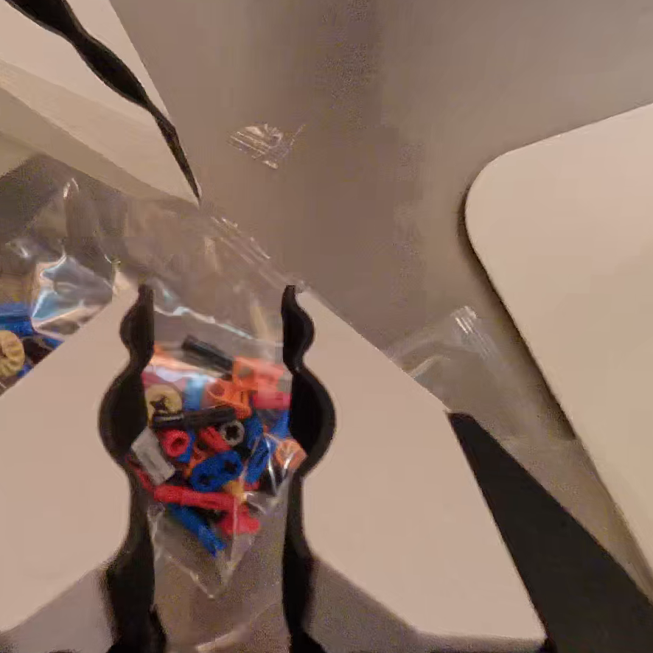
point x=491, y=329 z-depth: 8.2 inches
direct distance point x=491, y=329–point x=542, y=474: 1.9 inches
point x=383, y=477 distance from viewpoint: 3.3 inches
